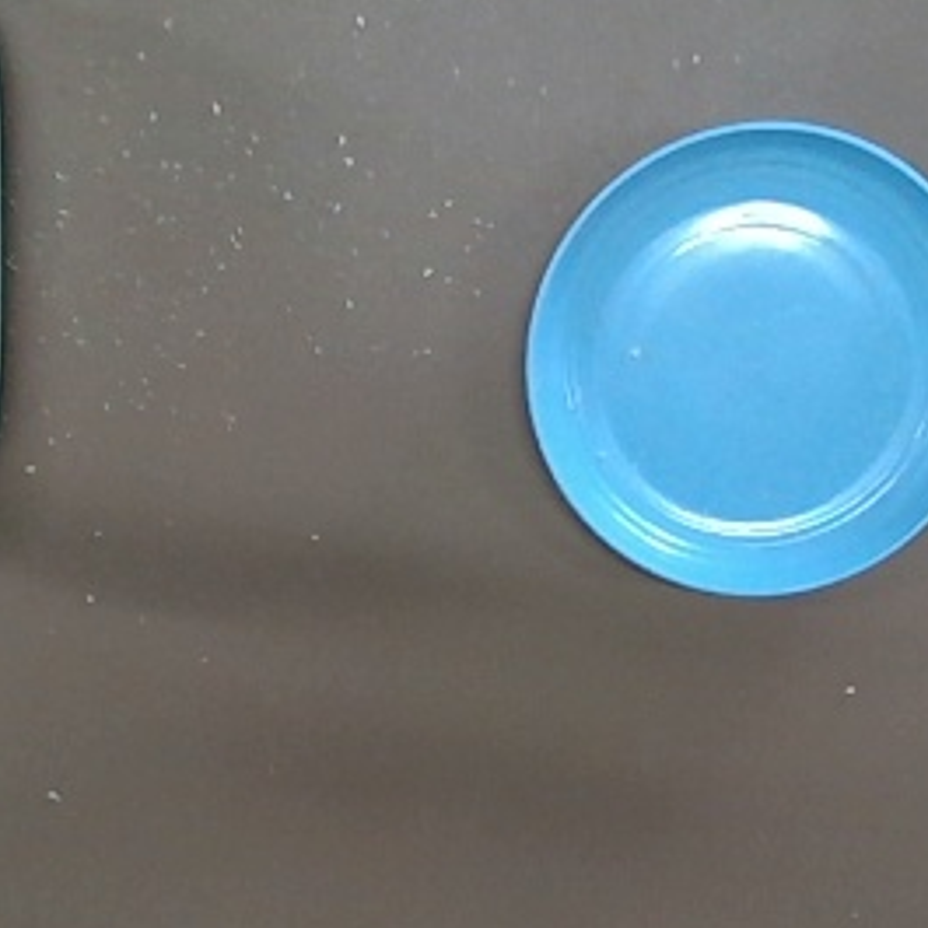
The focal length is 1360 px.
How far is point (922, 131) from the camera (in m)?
0.567
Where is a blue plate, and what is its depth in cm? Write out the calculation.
Position in the image: (765, 341)
Opposite edges: (765, 124), (765, 593)
Span in pixels = 593 − 124 = 469 px
Actual span ≈ 19.6 cm
Distance from the camera = focal length × actual span ÷ span in pixels = 1360 × 19.6 ÷ 469 = 56.8 cm
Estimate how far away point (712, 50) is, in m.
0.561
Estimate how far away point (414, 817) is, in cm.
65.0
